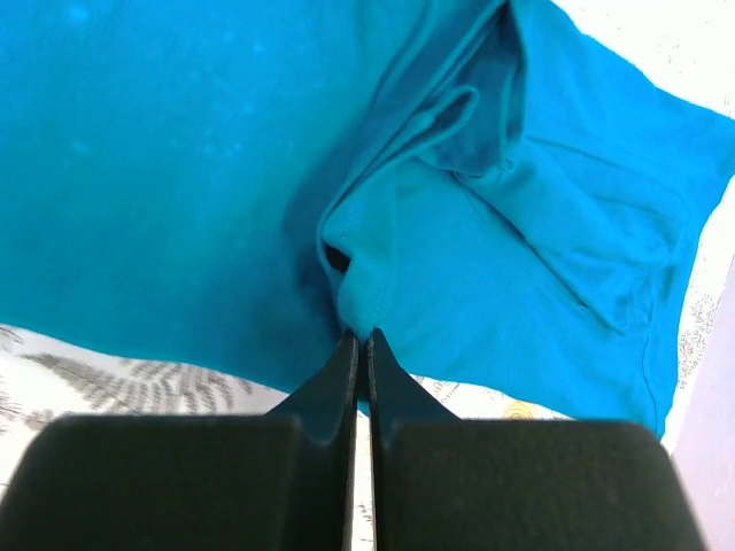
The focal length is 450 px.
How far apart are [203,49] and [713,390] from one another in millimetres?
444

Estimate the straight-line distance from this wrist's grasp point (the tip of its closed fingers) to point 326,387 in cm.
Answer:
5.5

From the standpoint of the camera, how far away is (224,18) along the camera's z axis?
0.513 feet

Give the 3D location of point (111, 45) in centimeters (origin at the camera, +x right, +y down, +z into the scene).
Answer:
(-8.3, -7.6, 14.4)

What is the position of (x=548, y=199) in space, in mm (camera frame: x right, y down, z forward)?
(85, -38, 211)

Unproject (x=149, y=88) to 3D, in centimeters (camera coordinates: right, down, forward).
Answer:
(-7.4, -6.5, 15.1)

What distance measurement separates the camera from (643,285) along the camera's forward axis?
29.8cm

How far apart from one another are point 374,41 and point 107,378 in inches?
6.62

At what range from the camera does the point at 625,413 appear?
29.9 centimetres

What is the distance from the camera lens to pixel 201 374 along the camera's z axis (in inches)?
7.23

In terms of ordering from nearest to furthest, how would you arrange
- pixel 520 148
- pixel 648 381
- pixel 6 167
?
pixel 6 167
pixel 520 148
pixel 648 381

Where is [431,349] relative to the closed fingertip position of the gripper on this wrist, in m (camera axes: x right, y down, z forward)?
(0.033, 0.015, 0.078)

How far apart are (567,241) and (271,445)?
0.231 m

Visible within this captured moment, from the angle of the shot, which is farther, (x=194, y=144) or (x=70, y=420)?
(x=194, y=144)

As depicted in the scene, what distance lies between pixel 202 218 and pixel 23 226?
55 millimetres

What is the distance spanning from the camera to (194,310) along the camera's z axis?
17.3 centimetres

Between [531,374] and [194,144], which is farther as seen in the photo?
[531,374]

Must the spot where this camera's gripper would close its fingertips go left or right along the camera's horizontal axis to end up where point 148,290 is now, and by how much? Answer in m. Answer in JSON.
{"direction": "left", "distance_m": 0.079}

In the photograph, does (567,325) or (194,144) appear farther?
(567,325)

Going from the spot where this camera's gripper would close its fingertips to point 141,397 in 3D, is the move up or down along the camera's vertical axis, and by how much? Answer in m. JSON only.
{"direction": "down", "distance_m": 0.027}

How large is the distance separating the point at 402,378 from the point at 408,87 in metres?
0.129

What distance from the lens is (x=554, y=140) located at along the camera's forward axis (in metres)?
0.237

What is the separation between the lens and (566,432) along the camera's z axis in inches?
1.30

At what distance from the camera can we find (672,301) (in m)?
0.319

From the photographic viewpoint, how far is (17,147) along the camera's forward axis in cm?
14.0

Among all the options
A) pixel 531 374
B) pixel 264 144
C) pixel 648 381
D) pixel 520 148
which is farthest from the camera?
pixel 648 381

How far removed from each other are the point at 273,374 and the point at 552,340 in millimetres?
166
